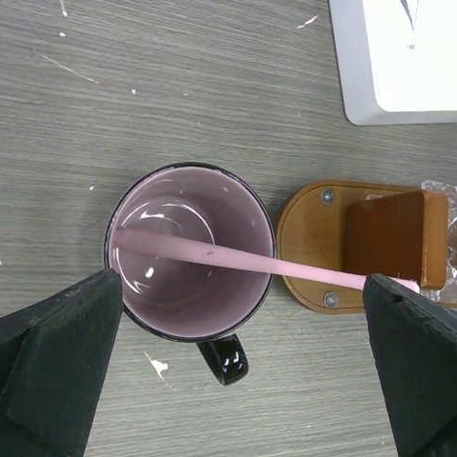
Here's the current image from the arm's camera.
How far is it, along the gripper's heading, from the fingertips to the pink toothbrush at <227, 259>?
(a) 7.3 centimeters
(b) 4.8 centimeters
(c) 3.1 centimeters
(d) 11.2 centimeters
b
